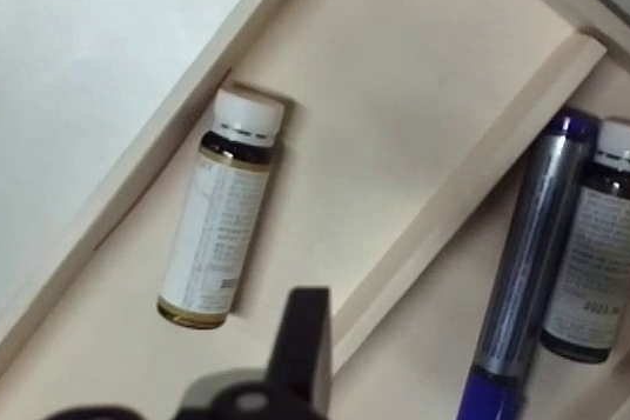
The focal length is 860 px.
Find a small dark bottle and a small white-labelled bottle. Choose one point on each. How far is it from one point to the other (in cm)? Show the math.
Small dark bottle: pixel (617, 188), depth: about 27.1 cm
Small white-labelled bottle: pixel (236, 150), depth: about 27.0 cm
Difference across the image: about 12.0 cm
Depth difference = 27.1 - 27.0 = 0.1 cm
Total distance = sqrt(difference across the image^2 + depth difference^2) = sqrt(12.0^2 + 0.1^2) = 12.0 cm
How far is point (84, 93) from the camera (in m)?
0.290
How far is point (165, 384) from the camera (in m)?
0.310
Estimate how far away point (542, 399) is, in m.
0.307
